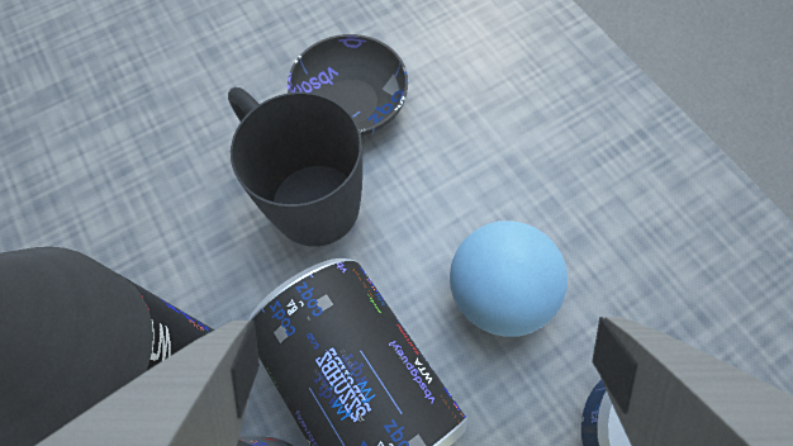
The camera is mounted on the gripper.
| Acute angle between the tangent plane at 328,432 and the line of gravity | 51° |
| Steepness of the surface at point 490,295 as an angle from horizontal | 43° |
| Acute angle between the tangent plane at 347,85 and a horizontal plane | 1° |
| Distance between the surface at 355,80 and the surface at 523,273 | 21 centimeters |
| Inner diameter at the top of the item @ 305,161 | 7 centimeters |
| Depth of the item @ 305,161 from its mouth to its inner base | 8 centimeters |
